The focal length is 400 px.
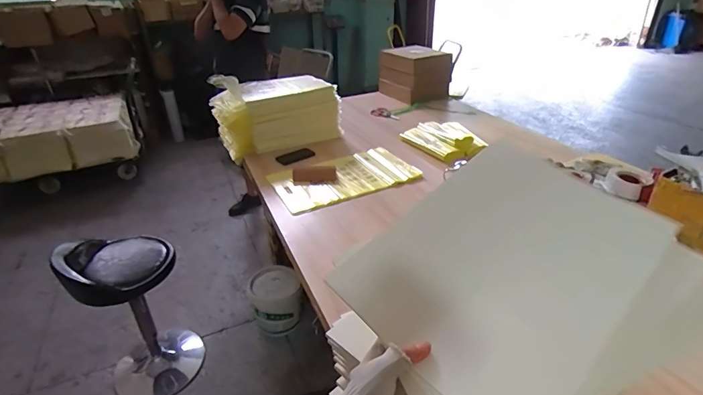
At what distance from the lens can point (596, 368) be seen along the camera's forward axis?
0.400m

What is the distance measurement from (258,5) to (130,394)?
1.953 metres

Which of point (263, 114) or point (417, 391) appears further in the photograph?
point (263, 114)

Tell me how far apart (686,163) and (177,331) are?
213.3cm

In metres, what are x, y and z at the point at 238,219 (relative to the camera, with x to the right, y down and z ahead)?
(-0.769, 0.151, 2.692)

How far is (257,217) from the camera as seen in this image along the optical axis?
2681mm

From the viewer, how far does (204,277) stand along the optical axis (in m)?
2.127

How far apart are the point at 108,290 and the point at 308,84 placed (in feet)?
3.751

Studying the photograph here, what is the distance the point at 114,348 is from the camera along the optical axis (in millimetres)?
1840

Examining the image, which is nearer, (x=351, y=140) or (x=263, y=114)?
(x=263, y=114)

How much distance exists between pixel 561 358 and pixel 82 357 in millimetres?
2099

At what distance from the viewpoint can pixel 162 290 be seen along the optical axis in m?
2.155

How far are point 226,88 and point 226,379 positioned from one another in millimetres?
1288

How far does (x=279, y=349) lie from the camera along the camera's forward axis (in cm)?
188.1

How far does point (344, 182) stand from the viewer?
1.431 meters

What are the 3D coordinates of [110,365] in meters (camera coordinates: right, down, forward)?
(-1.096, 0.761, 1.787)

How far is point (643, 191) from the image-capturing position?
1.224 m

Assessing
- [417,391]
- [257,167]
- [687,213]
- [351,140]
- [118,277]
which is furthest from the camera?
[351,140]

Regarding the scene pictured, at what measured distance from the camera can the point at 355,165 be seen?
1.544m

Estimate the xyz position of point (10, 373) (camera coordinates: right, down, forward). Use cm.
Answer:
(-156.6, 80.9, 179.8)

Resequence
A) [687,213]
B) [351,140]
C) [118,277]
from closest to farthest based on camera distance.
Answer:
[687,213]
[118,277]
[351,140]

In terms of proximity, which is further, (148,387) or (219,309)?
(219,309)

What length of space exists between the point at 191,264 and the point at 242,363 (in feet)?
2.294
